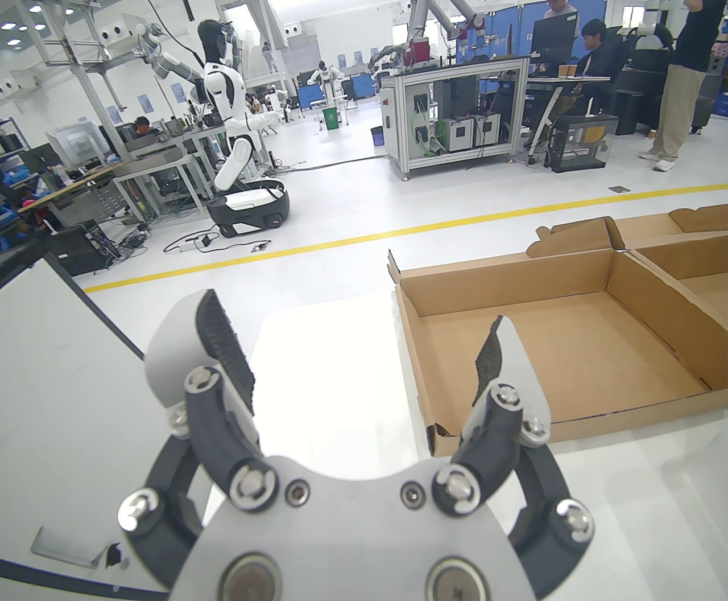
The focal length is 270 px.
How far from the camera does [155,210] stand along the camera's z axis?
347.6 centimetres

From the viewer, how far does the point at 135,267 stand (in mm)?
2491

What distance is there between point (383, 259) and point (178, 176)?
3343mm

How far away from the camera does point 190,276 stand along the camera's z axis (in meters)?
2.17

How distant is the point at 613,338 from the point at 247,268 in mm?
2145

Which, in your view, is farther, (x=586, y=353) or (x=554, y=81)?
(x=554, y=81)

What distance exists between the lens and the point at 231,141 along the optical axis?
227.7 cm

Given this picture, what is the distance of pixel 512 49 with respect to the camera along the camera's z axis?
2.69 meters

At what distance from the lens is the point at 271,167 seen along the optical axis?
4.04m

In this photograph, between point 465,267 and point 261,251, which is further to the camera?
point 261,251

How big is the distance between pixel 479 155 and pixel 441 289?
305.3 cm

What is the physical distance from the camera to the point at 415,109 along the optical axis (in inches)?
103.32

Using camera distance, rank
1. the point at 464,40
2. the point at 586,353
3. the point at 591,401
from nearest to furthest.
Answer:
the point at 591,401
the point at 586,353
the point at 464,40

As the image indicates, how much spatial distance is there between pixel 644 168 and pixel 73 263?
5.50 metres

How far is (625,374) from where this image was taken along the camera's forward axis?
0.957 feet

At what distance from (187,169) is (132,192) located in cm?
76.4

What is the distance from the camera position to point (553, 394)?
291 mm

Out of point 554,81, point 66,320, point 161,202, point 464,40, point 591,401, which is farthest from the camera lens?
point 161,202

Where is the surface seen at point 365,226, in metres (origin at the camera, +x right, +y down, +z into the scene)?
(0.087, -0.654, 2.293)

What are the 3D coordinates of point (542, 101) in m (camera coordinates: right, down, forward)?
(1.854, -2.012, 2.536)

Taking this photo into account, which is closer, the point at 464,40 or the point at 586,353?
the point at 586,353

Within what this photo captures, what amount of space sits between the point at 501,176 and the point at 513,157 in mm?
588

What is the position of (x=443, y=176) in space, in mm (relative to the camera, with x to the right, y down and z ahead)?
(937, -1355, 2842)
